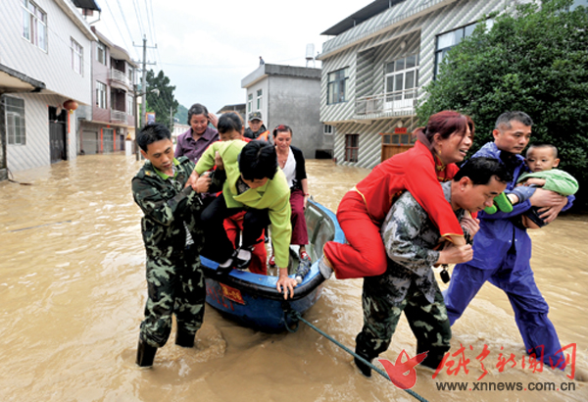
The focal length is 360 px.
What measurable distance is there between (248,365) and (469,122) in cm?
240

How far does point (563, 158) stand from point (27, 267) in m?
9.76

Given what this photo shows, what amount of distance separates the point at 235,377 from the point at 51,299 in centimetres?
256

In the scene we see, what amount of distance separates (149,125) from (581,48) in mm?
9056

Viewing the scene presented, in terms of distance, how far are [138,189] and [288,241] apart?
115 centimetres

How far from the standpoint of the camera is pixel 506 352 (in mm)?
3162

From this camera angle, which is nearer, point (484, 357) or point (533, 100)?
point (484, 357)

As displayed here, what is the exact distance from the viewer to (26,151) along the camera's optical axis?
1438 centimetres

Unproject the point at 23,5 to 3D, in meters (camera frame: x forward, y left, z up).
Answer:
(12.11, 9.23, 6.66)

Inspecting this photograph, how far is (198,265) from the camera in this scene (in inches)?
111

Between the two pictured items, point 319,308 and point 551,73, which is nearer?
point 319,308

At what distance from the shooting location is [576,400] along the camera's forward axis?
101 inches

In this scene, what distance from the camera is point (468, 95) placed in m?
8.56

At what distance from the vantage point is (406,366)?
9.41 feet

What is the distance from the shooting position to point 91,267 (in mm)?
4918

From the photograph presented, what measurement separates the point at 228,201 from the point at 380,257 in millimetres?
1369

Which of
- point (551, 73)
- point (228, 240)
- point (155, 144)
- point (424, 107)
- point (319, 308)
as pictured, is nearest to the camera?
point (155, 144)

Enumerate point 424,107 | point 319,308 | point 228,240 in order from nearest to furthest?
point 228,240
point 319,308
point 424,107

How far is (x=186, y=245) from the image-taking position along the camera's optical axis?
286cm

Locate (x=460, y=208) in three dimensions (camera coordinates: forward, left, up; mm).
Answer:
(2215, -1035, -46)

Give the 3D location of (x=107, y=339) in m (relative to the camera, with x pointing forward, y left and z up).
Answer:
(3.24, 1.70, -1.27)

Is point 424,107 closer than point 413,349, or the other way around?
point 413,349

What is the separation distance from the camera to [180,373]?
2.76 metres
